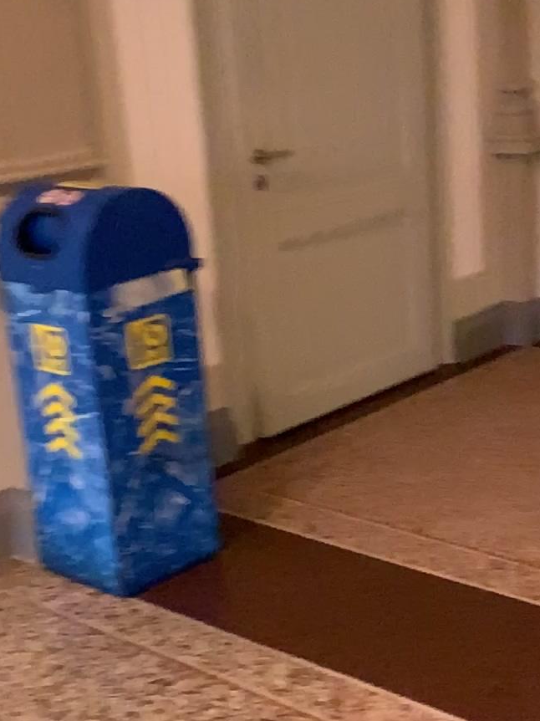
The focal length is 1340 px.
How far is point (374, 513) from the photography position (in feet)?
13.0

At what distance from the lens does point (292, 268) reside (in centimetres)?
481

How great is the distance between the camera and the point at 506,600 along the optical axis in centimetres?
335

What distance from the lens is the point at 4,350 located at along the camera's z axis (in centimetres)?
355

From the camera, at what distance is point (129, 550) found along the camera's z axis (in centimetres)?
358

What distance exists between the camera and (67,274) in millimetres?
3431

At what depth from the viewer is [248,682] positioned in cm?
306

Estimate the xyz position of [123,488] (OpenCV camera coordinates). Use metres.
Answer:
(-0.39, 0.34, 3.55)

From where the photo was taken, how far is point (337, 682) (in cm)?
302

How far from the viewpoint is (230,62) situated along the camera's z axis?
444cm
